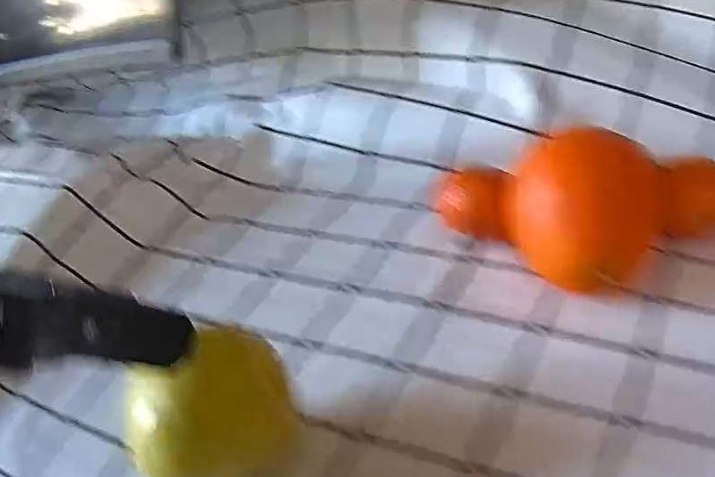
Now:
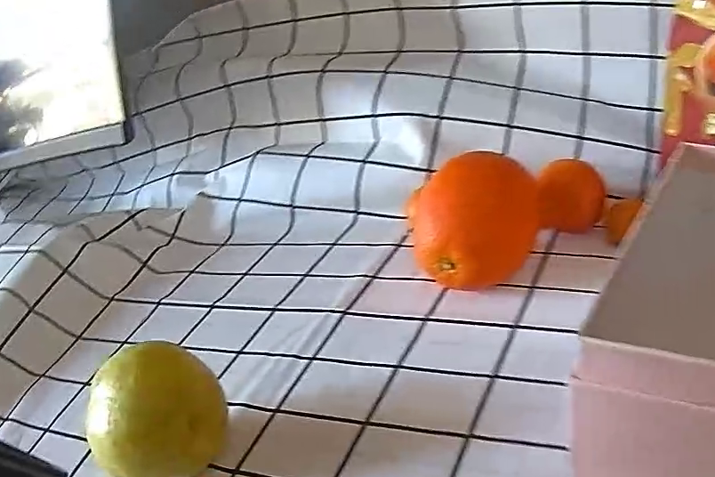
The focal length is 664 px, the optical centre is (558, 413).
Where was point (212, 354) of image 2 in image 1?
[273, 340]
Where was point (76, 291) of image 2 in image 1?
[106, 237]
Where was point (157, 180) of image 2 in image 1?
[208, 103]
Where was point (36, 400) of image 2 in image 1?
[55, 376]
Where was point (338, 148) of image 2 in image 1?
[430, 91]
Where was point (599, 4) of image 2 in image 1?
out of view
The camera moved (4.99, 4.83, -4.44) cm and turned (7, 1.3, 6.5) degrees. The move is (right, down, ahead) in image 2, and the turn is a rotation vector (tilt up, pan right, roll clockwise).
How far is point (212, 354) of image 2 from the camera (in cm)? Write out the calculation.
Same point in image 1: (273, 340)
Lens distortion: too large to triangulate
Depth by eye ≈ 32.4 cm
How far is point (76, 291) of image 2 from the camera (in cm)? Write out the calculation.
Same point in image 1: (106, 237)
Lens distortion: too large to triangulate
Depth by eye ≈ 35.9 cm
